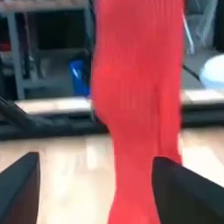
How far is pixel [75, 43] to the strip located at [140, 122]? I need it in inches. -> Approx. 113.9 inches.
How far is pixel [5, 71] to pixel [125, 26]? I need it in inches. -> Approx. 91.4 inches.
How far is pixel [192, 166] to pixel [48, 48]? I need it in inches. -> Approx. 104.7 inches.
